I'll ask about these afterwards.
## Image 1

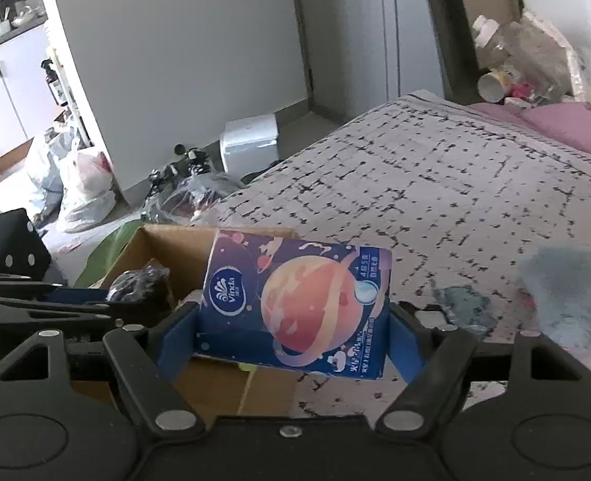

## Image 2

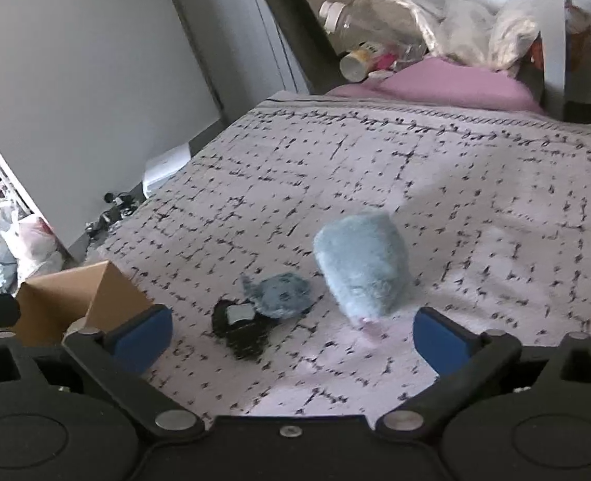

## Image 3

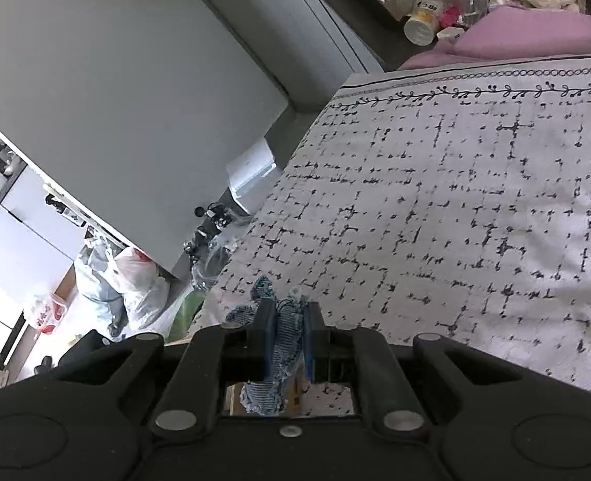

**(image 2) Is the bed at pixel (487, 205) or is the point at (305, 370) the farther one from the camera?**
The bed at pixel (487, 205) is further away.

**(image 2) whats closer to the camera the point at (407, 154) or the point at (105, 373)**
the point at (105, 373)

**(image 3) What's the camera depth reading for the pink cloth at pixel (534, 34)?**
42.2 cm, roughly.

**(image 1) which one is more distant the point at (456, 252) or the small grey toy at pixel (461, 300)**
The point at (456, 252) sits farther back.

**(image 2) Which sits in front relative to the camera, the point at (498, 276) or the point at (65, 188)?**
That would be the point at (498, 276).

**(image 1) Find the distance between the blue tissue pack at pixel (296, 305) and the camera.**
Its depth is about 12.9 cm.

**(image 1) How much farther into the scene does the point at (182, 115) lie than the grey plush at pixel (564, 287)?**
About 109.8 cm further away.

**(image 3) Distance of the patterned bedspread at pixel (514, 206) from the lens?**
33.6 cm.

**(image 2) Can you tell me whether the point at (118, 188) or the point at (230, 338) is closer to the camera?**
That's the point at (230, 338).

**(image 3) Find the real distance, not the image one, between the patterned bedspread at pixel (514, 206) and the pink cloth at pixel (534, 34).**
Best guess: 30.4 cm.

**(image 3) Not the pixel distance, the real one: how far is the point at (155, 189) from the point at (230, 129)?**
Just about 40.2 cm.

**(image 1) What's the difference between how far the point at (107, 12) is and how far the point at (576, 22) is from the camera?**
I'd say 30.7 cm.

